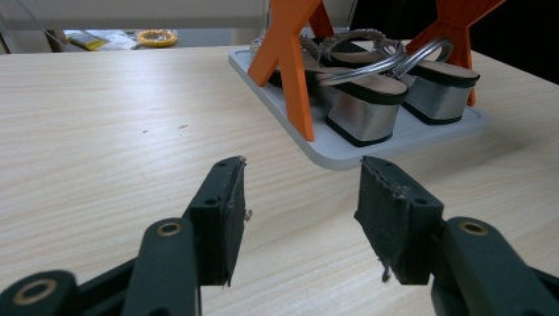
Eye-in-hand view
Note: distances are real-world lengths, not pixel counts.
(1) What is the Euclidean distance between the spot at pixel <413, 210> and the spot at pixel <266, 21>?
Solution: around 1647 millimeters
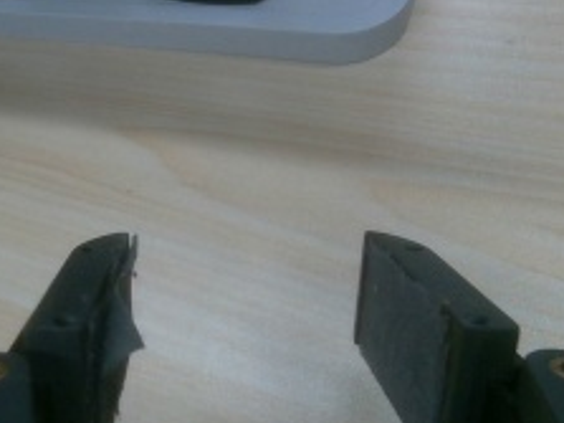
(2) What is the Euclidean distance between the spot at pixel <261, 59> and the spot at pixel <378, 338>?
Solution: around 124 millimeters
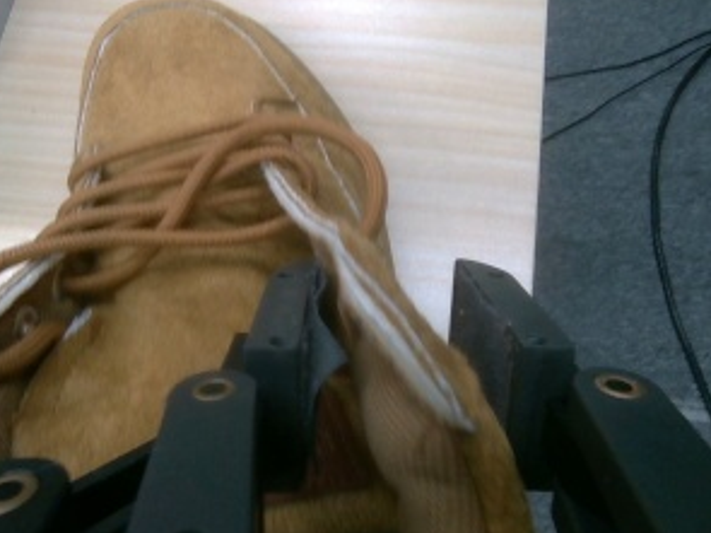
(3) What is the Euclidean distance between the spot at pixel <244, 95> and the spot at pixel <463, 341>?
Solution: around 113 millimeters
